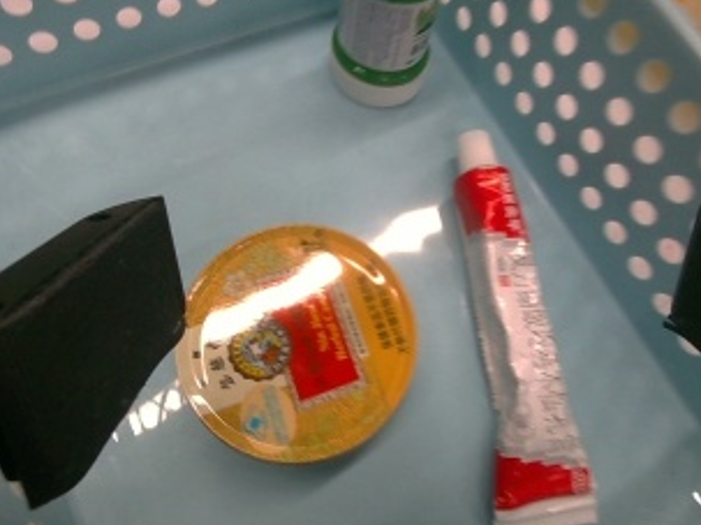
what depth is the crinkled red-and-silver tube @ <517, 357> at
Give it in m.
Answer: about 0.155 m
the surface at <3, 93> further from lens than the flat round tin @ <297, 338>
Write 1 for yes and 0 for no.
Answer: 1
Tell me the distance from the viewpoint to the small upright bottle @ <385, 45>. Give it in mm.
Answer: about 177 mm
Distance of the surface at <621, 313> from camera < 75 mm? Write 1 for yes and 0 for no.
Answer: 0
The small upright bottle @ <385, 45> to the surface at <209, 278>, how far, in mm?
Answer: about 102 mm
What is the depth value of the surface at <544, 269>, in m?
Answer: about 0.185 m
